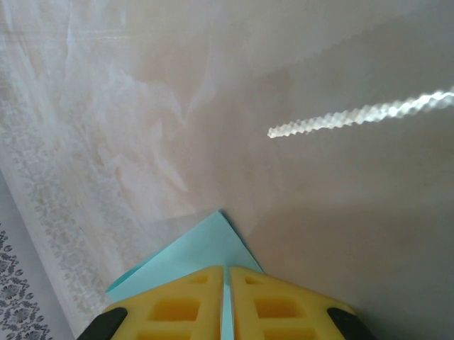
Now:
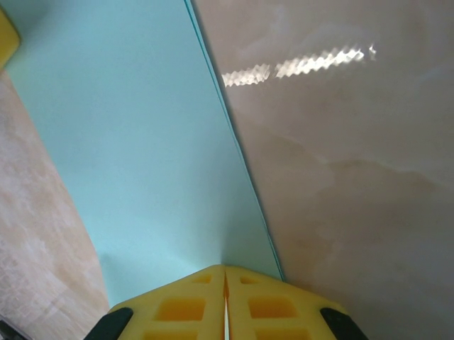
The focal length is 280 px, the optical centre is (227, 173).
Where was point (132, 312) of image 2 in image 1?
on the gripper
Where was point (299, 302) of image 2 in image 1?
on the gripper
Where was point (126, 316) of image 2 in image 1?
on the gripper
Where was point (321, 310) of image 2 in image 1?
on the gripper
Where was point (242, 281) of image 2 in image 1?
on the gripper
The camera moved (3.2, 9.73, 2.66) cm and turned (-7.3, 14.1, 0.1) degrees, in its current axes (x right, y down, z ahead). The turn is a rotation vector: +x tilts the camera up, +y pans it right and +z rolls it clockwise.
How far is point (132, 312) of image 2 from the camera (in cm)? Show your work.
Match in image 1: it moves with the camera, so can't triangulate
Depth by eye ≈ 6.2 cm
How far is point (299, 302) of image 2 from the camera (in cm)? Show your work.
Match in image 1: it moves with the camera, so can't triangulate
Depth by eye ≈ 6.6 cm
